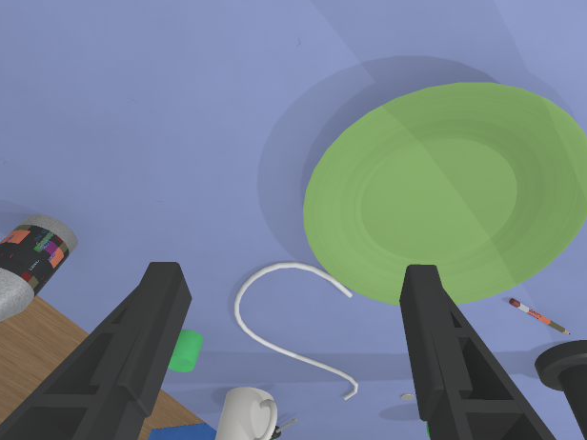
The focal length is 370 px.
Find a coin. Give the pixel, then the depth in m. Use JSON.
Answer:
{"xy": [407, 396], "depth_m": 0.526}

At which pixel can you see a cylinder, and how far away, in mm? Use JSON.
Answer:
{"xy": [186, 351], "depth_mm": 451}

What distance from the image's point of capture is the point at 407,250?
0.341 meters

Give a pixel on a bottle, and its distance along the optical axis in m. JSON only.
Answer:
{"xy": [8, 277], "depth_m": 0.318}

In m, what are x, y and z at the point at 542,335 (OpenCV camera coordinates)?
(0.294, 0.136, 0.407)

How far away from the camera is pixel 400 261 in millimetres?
348

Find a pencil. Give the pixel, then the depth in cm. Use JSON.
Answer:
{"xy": [537, 315], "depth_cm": 37.7}

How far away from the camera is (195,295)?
426 millimetres

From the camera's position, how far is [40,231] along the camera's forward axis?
355 mm

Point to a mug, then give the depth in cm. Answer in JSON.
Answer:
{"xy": [246, 419], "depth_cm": 52.1}

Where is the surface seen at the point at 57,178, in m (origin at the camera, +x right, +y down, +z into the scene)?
(-0.204, -0.036, 0.339)

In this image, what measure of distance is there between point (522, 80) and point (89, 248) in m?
0.414

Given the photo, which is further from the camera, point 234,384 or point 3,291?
point 234,384

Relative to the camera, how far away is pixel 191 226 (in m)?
0.358

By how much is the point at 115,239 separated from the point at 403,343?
1.134ft

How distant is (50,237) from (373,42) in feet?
1.077

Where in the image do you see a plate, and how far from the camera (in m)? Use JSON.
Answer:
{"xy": [451, 191], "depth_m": 0.294}

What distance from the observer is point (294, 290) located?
40.2cm

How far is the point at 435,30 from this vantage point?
0.225m

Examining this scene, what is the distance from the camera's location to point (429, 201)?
11.90 inches

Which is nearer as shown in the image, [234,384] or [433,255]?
[433,255]

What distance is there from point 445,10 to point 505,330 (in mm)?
357
